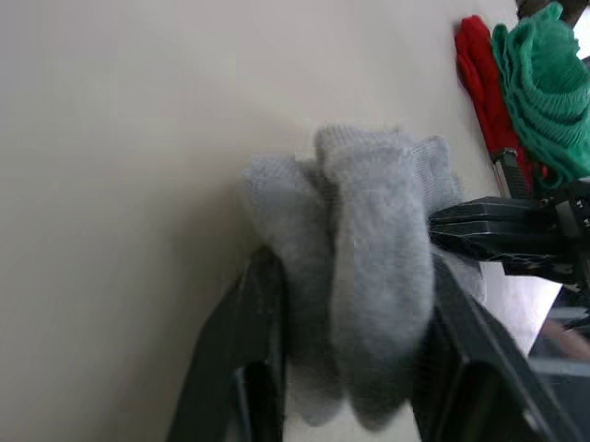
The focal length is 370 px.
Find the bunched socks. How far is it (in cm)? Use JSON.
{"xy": [369, 267], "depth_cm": 6.3}
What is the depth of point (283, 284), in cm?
6.9
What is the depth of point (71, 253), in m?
0.072
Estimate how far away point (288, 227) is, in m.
0.076
